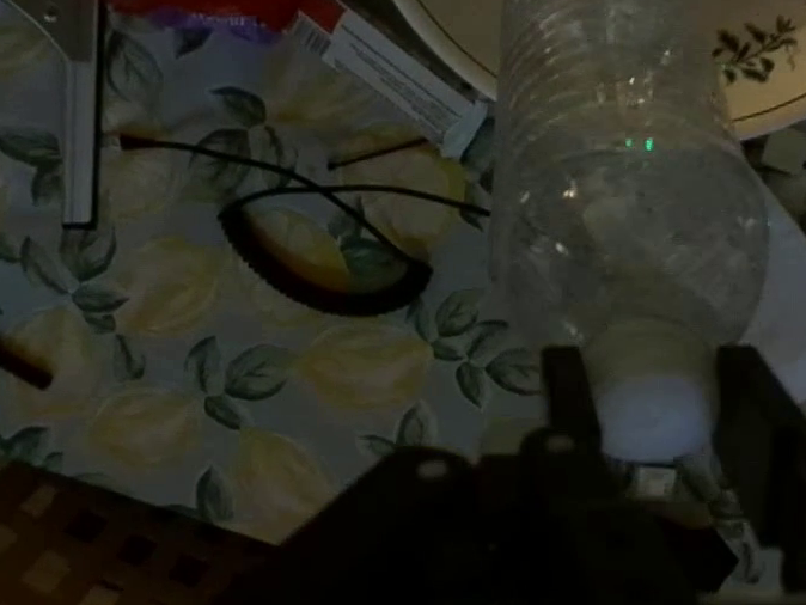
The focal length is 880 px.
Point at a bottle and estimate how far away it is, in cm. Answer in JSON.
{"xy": [628, 197], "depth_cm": 18.2}
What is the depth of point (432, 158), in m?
0.534
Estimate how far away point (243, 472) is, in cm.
62.1
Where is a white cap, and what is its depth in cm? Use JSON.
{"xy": [653, 422], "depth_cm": 16.0}
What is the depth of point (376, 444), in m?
0.604
